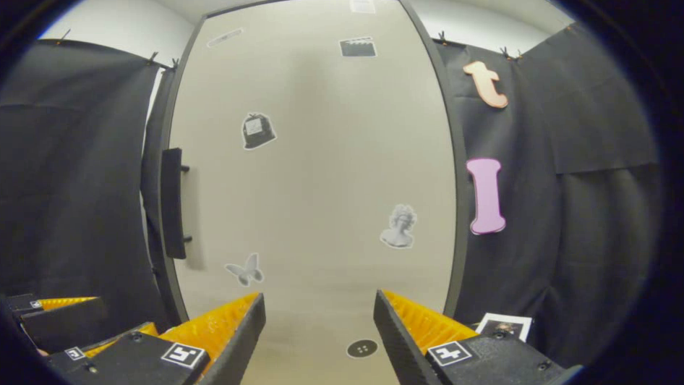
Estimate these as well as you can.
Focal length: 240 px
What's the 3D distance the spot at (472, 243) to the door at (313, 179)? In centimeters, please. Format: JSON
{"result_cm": 80.0}

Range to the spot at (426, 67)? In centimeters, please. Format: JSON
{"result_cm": 28.8}

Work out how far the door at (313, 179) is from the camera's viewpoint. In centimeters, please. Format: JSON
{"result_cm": 29.7}

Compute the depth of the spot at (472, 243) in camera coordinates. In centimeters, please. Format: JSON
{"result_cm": 80.6}

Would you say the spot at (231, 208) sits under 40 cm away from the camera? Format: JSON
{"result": true}

